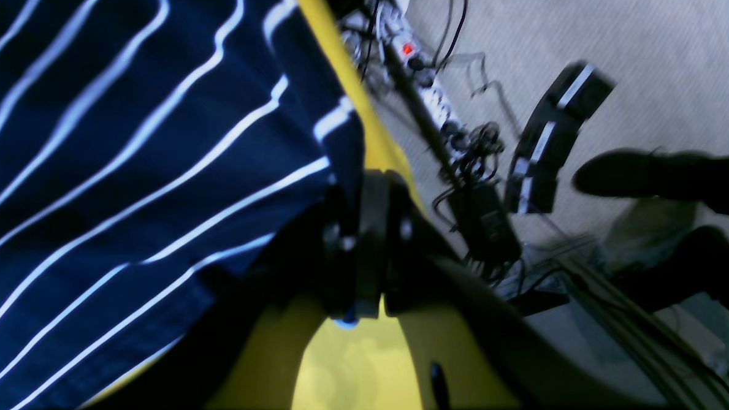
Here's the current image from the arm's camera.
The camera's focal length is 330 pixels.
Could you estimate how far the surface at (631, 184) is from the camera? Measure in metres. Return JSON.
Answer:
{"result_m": 0.867}
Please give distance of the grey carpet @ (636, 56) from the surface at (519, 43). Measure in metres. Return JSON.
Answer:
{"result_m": 0.284}
